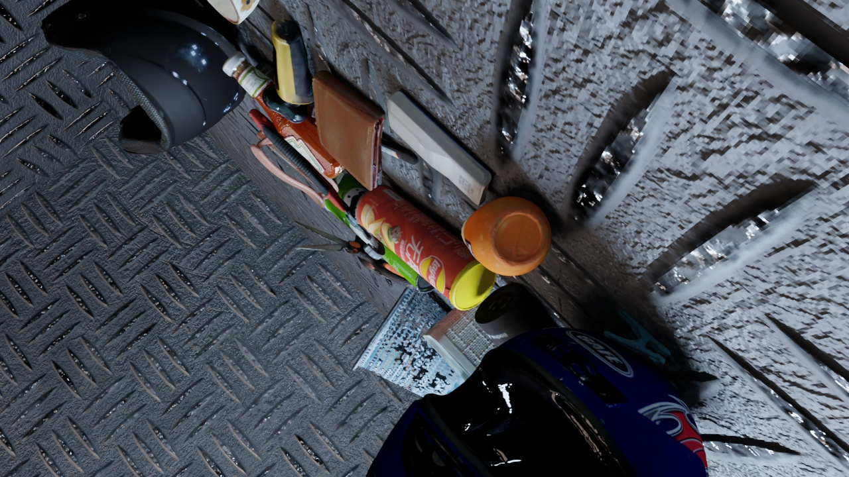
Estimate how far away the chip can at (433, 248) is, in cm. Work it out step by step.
Edge pixels: (364, 192), (485, 298)
Real span across the view: about 20.9 cm
Span in the image = sqrt((485 - 364)^2 + (298 - 192)^2) = 161 px
Focal length: about 610 px
Distance from the camera = focal length * real span / span in the image = 610 * 20.9 / 161 = 79.2 cm
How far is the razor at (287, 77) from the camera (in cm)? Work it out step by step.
Edge pixels: (296, 22), (288, 120)
Real span across the view: about 11.6 cm
Span in the image = sqrt((296 - 288)^2 + (120 - 22)^2) = 98 px
Distance from the camera = focal length * real span / span in the image = 610 * 11.6 / 98 = 72.2 cm
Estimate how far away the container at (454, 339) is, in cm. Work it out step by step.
Edge pixels: (438, 320), (479, 364)
Real span across the view: about 8.0 cm
Span in the image = sqrt((479 - 438)^2 + (364 - 320)^2) = 60 px
Distance from the camera = focal length * real span / span in the image = 610 * 8.0 / 60 = 81.3 cm
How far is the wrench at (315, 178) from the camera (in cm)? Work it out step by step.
Edge pixels: (248, 113), (381, 249)
Real span across the view: about 26.9 cm
Span in the image = sqrt((381 - 248)^2 + (249 - 113)^2) = 190 px
Distance from the camera = focal length * real span / span in the image = 610 * 26.9 / 190 = 86.4 cm
